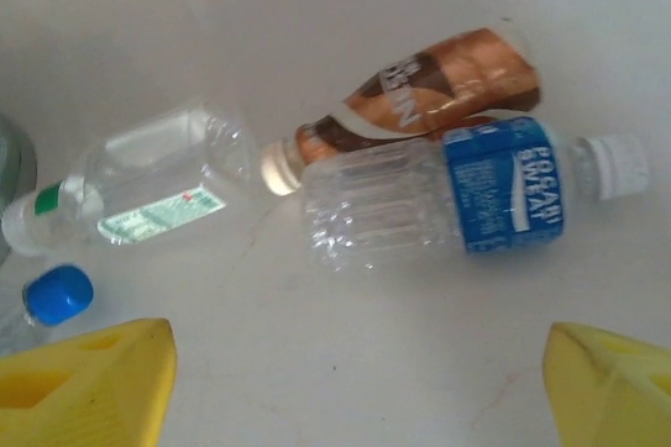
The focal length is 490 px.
- Work out how far left or right the brown-labelled bottle at pixel (x=443, y=84) is from the claw. I need it in centimetres.
- Right by 4.3 centimetres.
- Sighting down the gripper, is the blue-labelled bottle at pixel (x=455, y=200) within 3 centimetres of that line? True or false?
- False.
- Which direction and how far sideways to align the fingertips with the green-labelled bottle at pixel (x=135, y=192)? I need it in centimetres.
- Left by 12.8 centimetres.
- Compute the distance along the gripper's forward axis from the finger tips to the blue-labelled bottle at pixel (x=455, y=200). I need it in centimetres.
- 12.1 centimetres.
